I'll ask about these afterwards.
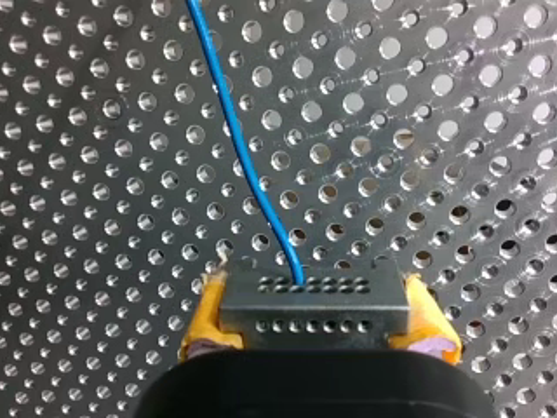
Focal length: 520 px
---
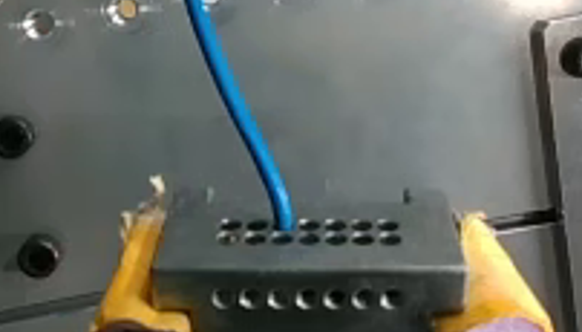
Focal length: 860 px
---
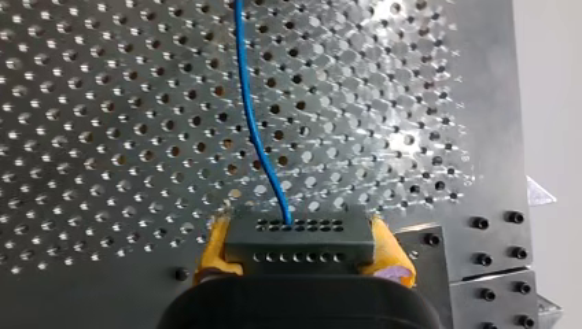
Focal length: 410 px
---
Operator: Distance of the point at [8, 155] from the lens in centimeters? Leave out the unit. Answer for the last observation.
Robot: 30.4
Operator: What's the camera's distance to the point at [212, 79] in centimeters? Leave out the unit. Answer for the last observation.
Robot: 30.8
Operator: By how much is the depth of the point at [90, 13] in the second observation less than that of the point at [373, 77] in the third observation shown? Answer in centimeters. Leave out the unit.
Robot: 11.2
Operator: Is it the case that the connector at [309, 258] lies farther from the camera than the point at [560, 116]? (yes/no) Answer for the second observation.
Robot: No
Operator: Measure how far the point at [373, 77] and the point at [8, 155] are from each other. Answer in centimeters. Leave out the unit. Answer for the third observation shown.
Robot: 27.7
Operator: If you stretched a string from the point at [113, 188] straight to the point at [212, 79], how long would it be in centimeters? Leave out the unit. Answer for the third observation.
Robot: 11.1
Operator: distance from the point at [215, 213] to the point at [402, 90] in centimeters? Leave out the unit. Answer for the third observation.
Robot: 17.4
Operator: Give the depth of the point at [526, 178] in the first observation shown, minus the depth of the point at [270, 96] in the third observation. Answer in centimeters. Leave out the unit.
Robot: -7.8
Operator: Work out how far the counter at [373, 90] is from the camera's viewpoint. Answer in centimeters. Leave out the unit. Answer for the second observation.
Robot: 21.2
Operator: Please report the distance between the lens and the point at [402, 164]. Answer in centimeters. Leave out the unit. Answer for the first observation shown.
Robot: 24.4
